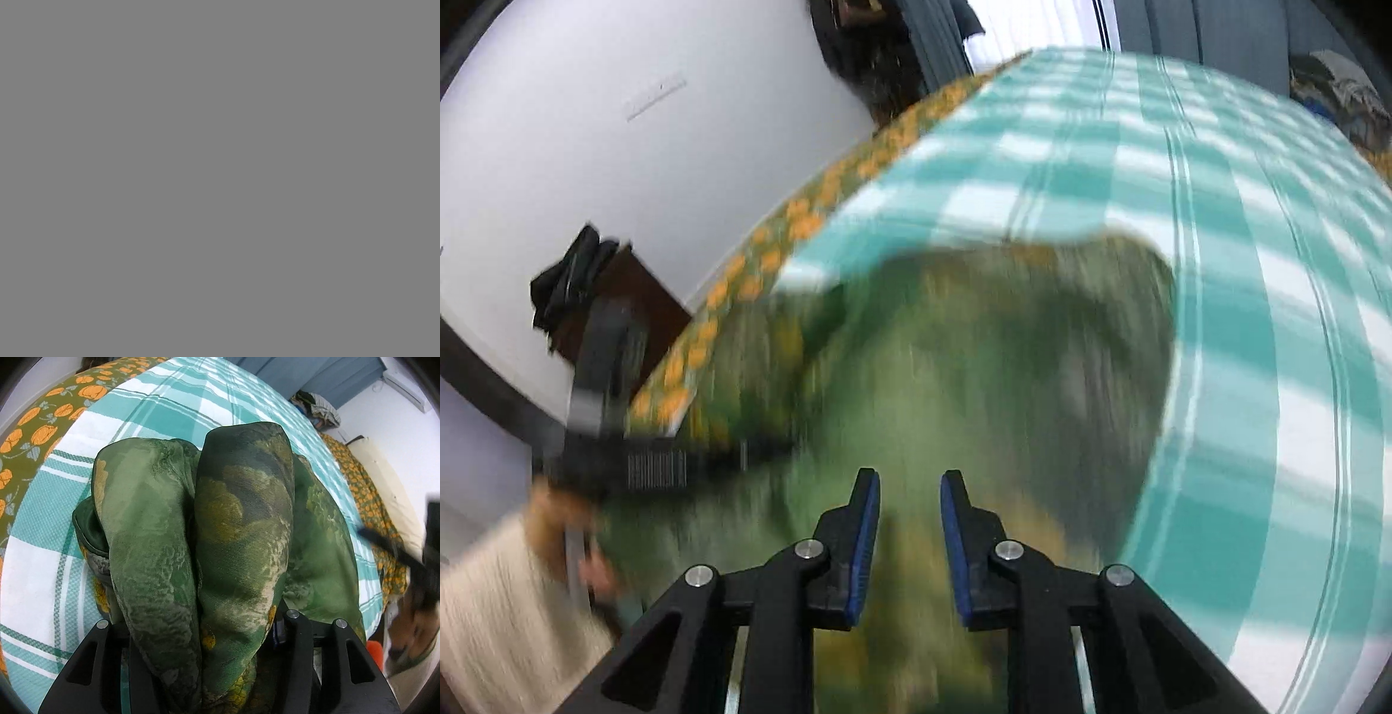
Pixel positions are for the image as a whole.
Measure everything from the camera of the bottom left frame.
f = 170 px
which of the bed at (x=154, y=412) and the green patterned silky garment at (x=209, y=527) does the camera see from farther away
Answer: The bed
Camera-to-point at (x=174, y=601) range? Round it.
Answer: 6 centimeters
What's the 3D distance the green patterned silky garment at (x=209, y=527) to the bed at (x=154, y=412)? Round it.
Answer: 26 centimeters
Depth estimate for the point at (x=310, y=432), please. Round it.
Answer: 98 centimeters
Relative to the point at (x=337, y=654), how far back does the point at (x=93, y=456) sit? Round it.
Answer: 9 centimeters
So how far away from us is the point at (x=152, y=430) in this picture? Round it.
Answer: 19 centimeters
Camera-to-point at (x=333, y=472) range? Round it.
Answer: 79 centimeters
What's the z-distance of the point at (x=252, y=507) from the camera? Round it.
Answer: 6 centimeters
